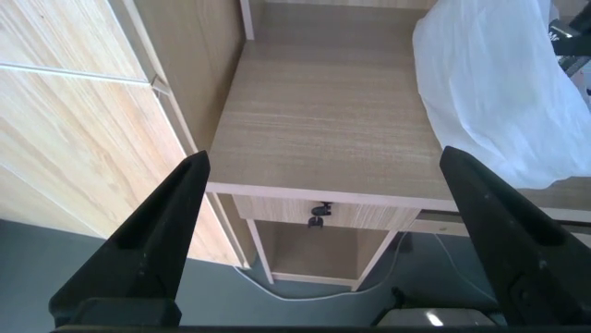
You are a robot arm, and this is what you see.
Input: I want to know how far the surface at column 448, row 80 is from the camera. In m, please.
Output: approx. 0.406 m
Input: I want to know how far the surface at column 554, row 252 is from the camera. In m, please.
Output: approx. 0.078 m
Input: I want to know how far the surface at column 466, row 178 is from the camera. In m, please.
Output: approx. 0.111 m
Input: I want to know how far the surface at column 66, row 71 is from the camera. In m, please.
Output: approx. 0.361 m
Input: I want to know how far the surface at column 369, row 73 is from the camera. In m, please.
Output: approx. 0.533 m
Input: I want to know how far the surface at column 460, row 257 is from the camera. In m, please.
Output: approx. 1.051 m
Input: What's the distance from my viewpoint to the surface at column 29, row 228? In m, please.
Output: approx. 1.151 m
